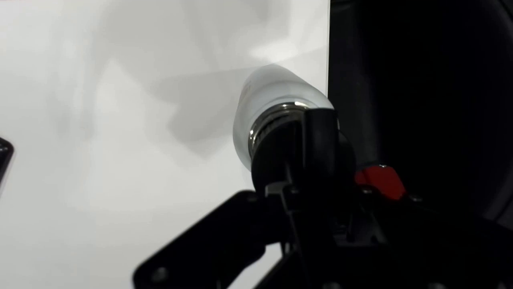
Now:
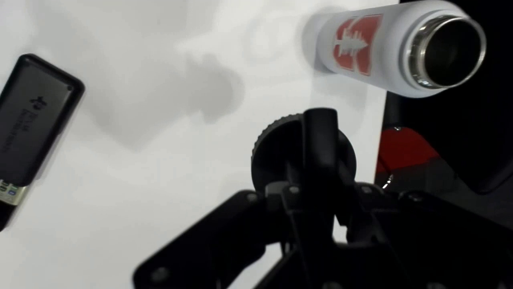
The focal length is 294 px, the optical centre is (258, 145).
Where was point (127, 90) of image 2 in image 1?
[54, 149]
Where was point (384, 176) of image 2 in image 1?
hidden
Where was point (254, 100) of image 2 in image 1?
[182, 155]
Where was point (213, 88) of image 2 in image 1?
[138, 145]
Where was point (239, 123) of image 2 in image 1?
[170, 178]
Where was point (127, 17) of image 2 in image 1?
[45, 82]
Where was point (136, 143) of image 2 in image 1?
[68, 198]
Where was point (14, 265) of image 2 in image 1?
out of view
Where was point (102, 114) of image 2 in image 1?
[33, 172]
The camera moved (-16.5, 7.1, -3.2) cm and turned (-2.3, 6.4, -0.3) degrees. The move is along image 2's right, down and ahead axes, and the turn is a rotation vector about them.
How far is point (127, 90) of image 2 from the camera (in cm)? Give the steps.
In image 1: (54, 149)
Lens distortion: small
With the camera's turn undone = (54, 149) rotated by (2.3, -6.4, 0.3) degrees = (1, 136)
Shift in x = 1 - 127 = -126 px
Pixels from centre = 1 - 258 = -257 px
Depth = (focal length * move right - pixels from centre * move ahead) / shift = (294 * (-16.5) - (-257) * (-3.2)) / (-126) = (-4851 - 822.4) / (-126) = -5673.4 / (-126) = 45.0 cm
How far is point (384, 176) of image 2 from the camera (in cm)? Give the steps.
In image 1: hidden, so can't triangulate
Depth by eye: about 100.3 cm
